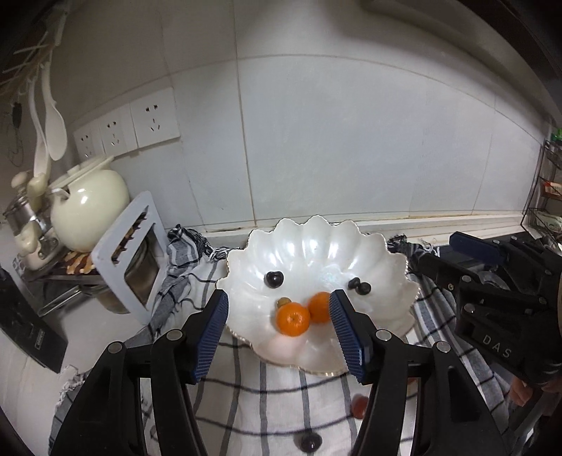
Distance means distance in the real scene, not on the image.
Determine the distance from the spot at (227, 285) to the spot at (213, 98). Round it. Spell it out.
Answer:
Eleven inches
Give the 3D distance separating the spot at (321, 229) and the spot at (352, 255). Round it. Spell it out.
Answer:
Three inches
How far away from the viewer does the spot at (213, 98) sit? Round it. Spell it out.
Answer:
Eleven inches
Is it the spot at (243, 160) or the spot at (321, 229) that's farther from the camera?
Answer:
The spot at (321, 229)
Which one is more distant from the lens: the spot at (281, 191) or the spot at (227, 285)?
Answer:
The spot at (281, 191)
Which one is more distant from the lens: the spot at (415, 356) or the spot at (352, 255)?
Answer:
The spot at (352, 255)
